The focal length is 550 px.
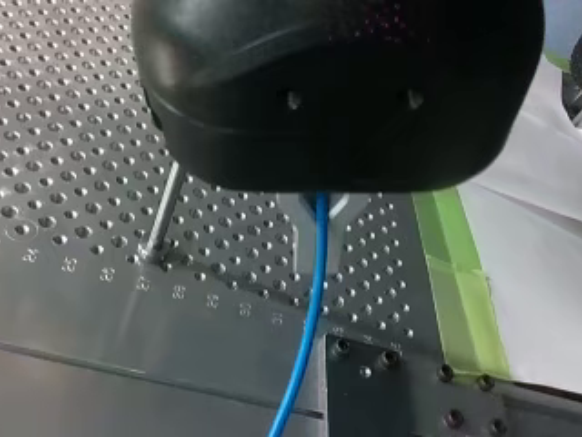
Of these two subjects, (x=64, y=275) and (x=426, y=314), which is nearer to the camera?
(x=64, y=275)

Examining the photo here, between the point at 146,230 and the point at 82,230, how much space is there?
36 mm

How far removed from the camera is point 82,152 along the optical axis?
13.96 inches

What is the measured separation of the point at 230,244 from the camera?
0.349m

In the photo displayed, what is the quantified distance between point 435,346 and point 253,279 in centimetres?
12.6

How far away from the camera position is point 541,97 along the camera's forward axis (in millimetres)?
803

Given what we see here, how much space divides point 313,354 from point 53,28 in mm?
323

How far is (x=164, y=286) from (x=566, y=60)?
2.796 feet

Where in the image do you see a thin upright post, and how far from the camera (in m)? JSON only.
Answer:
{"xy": [160, 213], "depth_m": 0.299}

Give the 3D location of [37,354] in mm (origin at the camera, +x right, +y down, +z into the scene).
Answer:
(-119, 64, 255)

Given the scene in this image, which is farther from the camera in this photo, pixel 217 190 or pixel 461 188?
pixel 461 188

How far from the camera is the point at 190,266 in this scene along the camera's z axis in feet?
1.066

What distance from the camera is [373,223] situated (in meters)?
0.421

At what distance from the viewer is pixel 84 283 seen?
0.954 ft

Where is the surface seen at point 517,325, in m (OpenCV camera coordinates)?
(0.165, 0.078, 0.406)

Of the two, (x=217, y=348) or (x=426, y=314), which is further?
(x=426, y=314)

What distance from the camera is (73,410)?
0.244 meters

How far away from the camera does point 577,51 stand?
862mm

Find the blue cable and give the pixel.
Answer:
[315, 301]
